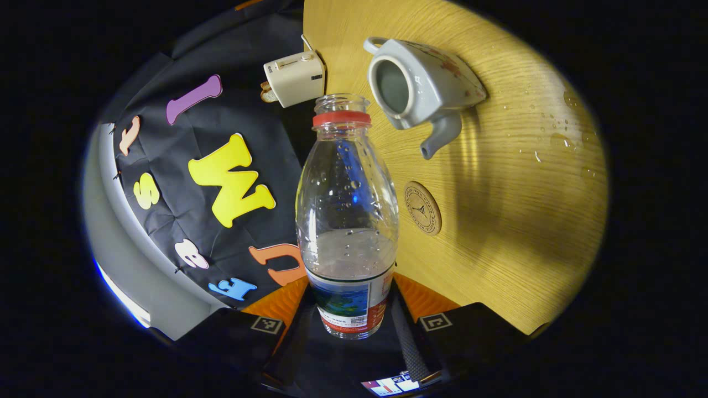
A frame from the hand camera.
1. What is the distance between the camera and point (234, 90)? Report lengths in cm. Reply in plain English.
It's about 42.2 cm away.
2. how far away is point (498, 218) from the camera in this shot
Report lengths in cm. Reply in plain English.
Its depth is about 12.5 cm.
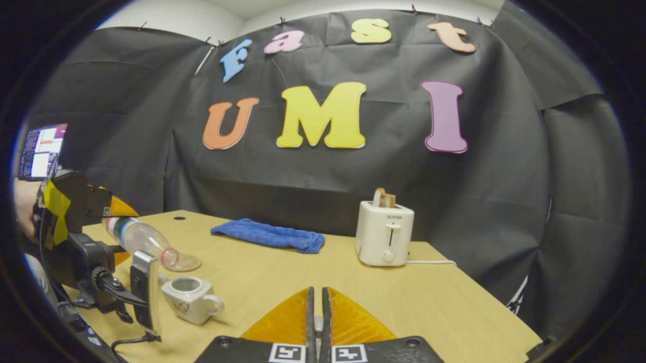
3. What is the distance between the camera and point (475, 301)? Report lengths in cm. Reply in plain English.
It's about 23.2 cm away.
4. how far away is point (426, 142) from the camera in this shot
Report lengths in cm. Reply in plain English.
Its depth is about 57.4 cm.
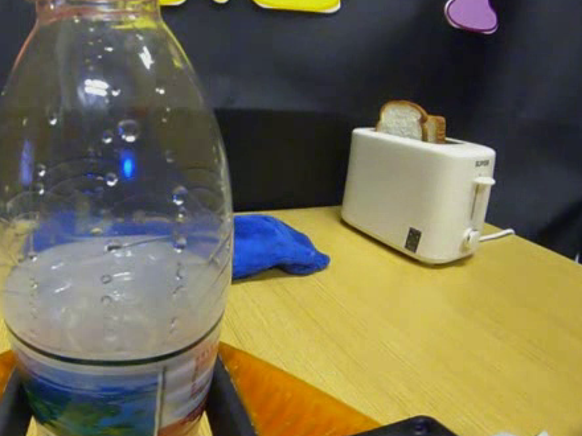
5. What is the distance between the camera and point (422, 251)? Report lengths in cm. Reply in plain English.
It's about 47.3 cm away.
6. how far away is point (184, 267) from the camera in this shot
Report lengths in cm. Reply in plain English.
Its depth is about 8.6 cm.
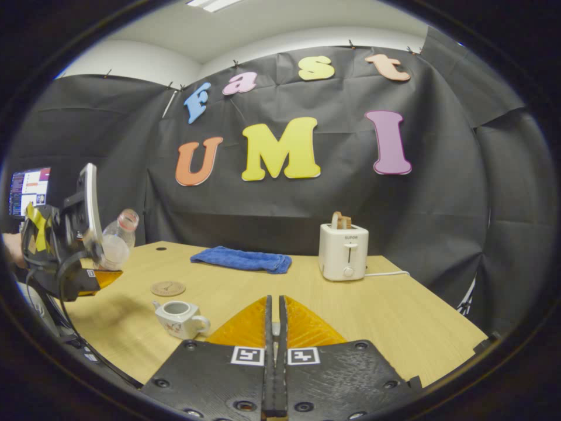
7. What is the distance between the camera and point (145, 174)? Report lengths in cm. Reply in plain English.
It's about 93.9 cm away.
8. how far away is point (220, 181) from the camera in this shot
Report lengths in cm. Reply in plain English.
Its depth is about 82.4 cm.
